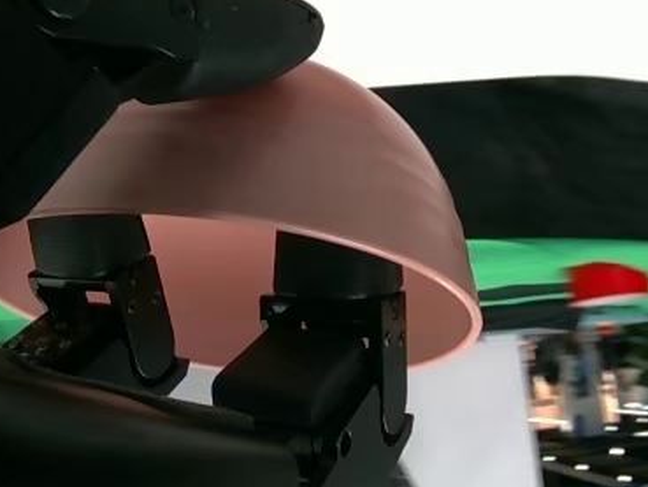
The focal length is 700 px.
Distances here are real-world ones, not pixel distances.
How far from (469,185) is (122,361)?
717 millimetres

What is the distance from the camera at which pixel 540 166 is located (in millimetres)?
786

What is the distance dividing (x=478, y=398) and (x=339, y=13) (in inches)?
73.83

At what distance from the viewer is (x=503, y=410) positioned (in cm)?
206.9

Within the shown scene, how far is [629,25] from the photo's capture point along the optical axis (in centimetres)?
45.5

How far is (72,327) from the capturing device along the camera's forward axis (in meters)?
0.120

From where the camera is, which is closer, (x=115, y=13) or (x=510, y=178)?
(x=115, y=13)

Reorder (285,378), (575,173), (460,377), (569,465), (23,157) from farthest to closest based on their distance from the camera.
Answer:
(569,465), (460,377), (575,173), (285,378), (23,157)

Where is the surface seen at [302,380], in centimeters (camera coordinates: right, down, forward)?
(-0.4, 2.3, 11.6)

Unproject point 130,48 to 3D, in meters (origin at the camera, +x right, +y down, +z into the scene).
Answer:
(-0.024, -0.024, 0.087)

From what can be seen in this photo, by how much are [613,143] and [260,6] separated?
0.739 m

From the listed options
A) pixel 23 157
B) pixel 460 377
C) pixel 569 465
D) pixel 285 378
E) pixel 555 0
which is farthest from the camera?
pixel 569 465

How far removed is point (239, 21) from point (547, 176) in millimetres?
728

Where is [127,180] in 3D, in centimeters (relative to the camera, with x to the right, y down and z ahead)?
(-3.3, -1.0, 11.5)

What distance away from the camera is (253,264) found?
0.771 feet

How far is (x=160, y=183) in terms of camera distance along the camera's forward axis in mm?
115

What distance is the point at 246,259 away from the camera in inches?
9.22

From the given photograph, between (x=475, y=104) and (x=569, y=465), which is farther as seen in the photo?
(x=569, y=465)

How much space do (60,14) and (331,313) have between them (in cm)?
7.3

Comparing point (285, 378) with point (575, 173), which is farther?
point (575, 173)

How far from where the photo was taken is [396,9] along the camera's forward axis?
16.26 inches

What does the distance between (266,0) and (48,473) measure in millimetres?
80

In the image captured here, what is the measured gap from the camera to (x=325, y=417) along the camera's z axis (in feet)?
0.382
